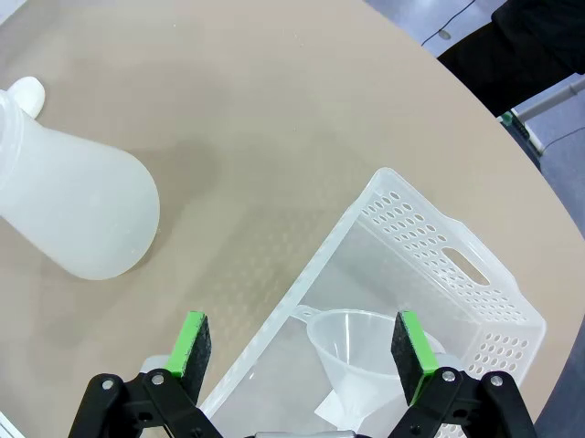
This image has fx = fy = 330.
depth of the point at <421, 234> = 24 centimetres
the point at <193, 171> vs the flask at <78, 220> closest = The flask at <78, 220>
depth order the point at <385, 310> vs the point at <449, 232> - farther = The point at <385, 310>
